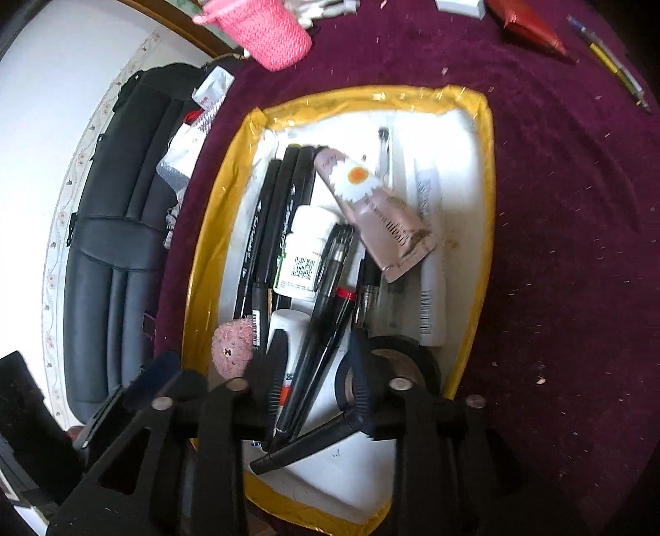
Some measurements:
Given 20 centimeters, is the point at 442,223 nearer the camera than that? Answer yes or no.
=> yes
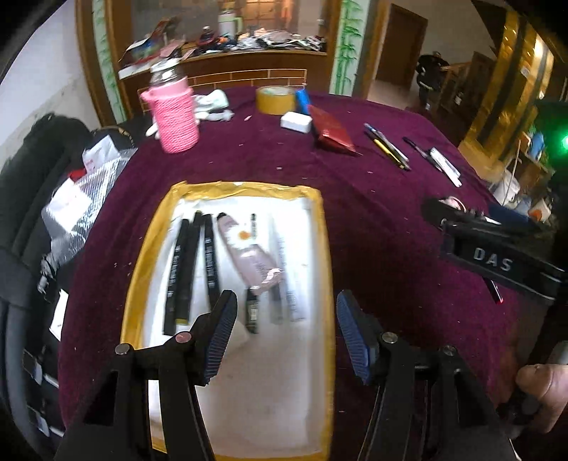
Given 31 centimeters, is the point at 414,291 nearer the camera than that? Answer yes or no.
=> yes
